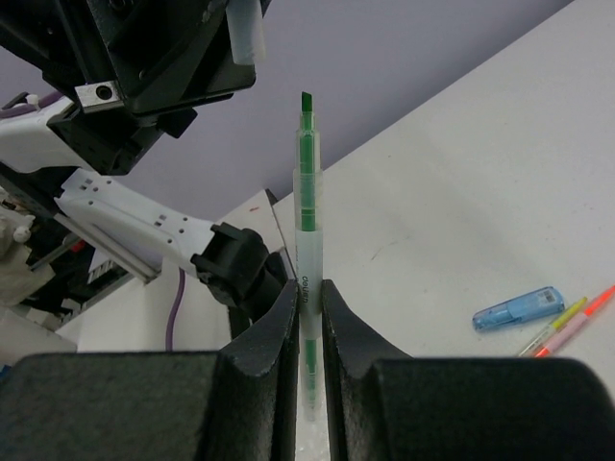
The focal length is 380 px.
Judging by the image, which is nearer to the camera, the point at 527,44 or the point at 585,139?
the point at 585,139

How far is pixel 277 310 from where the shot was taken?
0.369ft

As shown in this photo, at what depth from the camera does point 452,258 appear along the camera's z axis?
460mm

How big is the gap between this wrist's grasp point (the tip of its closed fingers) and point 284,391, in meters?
0.07

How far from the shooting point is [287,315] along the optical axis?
0.11 m

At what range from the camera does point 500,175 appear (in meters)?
0.50

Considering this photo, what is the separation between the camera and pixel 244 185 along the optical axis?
0.76 meters

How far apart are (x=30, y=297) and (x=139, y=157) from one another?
65.88 inches

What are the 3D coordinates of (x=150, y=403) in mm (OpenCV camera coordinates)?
(-14, 14, 31)

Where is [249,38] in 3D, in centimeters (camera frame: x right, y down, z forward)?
(-1.8, -5.3, 10.1)

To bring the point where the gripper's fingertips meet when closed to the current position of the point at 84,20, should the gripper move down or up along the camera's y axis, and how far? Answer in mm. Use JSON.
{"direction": "up", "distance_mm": 105}

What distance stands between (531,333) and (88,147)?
1.377 feet

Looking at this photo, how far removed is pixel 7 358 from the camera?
0.66 meters

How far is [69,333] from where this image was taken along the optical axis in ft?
2.66

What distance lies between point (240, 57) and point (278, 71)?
0.59 meters

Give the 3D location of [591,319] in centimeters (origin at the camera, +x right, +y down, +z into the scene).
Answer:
(25.4, 7.6, 34.4)

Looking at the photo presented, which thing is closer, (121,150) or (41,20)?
(41,20)

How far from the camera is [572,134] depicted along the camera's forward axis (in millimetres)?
485

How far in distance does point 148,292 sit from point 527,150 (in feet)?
2.32

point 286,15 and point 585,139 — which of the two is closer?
point 585,139

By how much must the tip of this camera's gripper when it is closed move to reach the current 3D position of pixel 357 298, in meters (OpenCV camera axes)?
(0.057, 0.063, 0.345)

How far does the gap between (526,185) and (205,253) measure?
1.327 feet

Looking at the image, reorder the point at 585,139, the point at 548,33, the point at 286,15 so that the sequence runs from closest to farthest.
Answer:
the point at 585,139 < the point at 286,15 < the point at 548,33

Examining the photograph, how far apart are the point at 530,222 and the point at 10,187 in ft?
1.97

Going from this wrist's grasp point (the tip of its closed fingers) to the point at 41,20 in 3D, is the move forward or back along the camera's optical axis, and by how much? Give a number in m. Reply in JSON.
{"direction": "forward", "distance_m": 0.056}

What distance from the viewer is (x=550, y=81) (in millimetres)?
570

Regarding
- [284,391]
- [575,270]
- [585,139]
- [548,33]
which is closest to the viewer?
[284,391]
